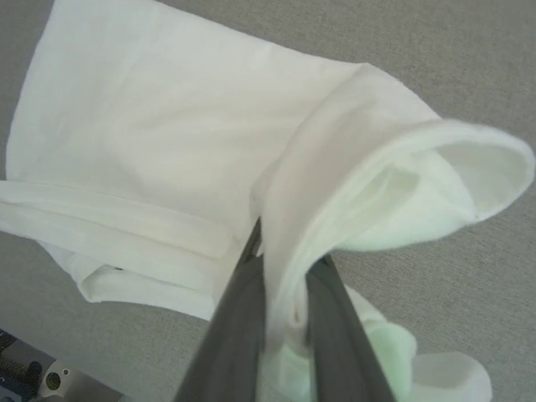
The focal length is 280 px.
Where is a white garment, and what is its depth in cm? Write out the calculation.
Position in the image: (183, 121)
Edge pixels: (187, 313), (309, 56)
Size in the image = sqrt((309 - 187)**2 + (313 - 56)**2) = 284 px
Actual size ~ 20.2 cm
Distance = focal length * actual size / size in the image = 280 * 20.2 / 284 = 19.9 cm
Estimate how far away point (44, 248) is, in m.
0.214
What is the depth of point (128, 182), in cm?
19.5
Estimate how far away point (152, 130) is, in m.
0.194
